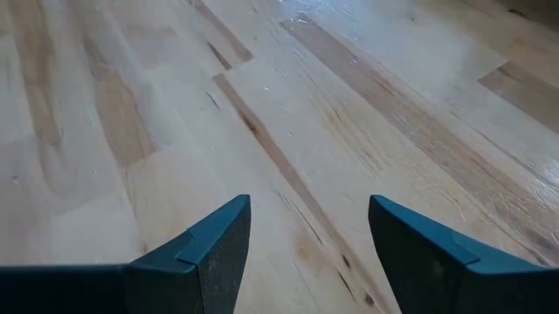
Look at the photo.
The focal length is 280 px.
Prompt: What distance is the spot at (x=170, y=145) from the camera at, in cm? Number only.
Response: 19.8

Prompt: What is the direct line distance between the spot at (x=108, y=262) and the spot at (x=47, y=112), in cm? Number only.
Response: 14.2

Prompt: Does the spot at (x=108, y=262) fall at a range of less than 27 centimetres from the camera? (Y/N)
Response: Y

